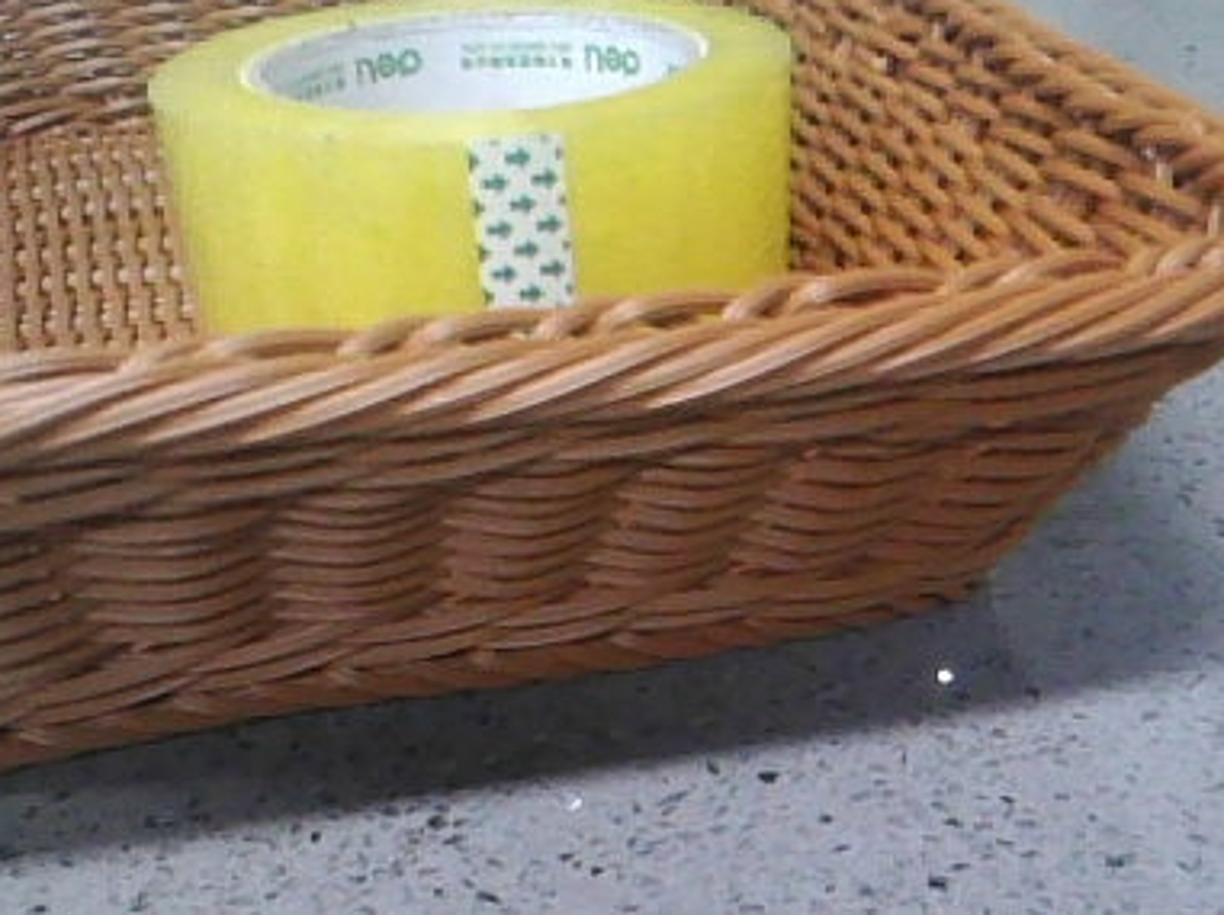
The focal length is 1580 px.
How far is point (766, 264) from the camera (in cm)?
28.2
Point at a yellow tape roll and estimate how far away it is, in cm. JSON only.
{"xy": [483, 149], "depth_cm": 24.0}
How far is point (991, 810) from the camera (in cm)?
21.2
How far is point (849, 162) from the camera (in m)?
0.32
